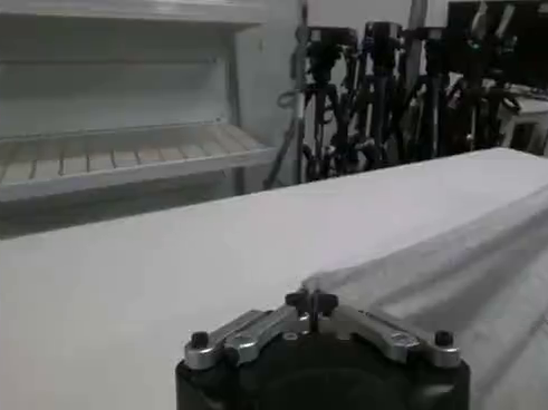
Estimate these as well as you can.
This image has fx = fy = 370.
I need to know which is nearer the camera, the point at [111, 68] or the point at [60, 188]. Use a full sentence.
Of the point at [111, 68] and the point at [60, 188], the camera is closer to the point at [60, 188].
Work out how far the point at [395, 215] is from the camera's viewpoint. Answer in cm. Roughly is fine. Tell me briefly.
The camera depth at the point at [395, 215] is 56cm.
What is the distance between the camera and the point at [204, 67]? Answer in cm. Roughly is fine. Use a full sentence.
In camera coordinates, the point at [204, 67] has a depth of 126cm.
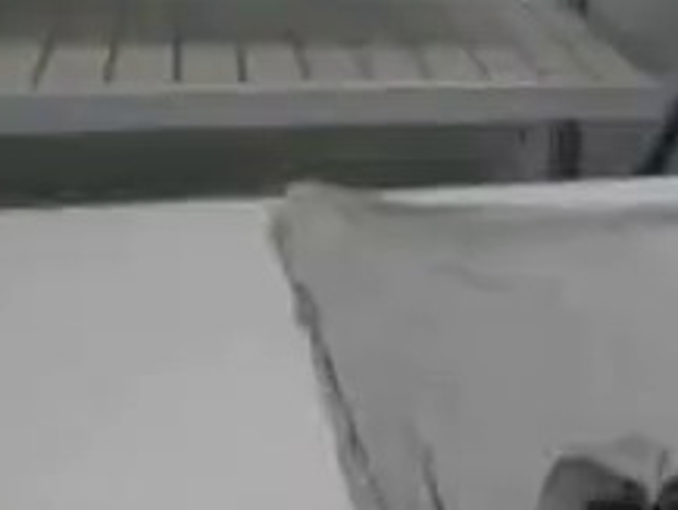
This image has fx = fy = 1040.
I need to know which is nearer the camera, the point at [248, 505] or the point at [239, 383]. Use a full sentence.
Of the point at [248, 505] and the point at [239, 383], the camera is closer to the point at [248, 505].
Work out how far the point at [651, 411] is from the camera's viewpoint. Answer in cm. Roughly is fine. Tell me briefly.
The camera depth at the point at [651, 411] is 40cm.
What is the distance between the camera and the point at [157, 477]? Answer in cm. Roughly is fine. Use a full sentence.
In camera coordinates, the point at [157, 477] has a depth of 38cm.
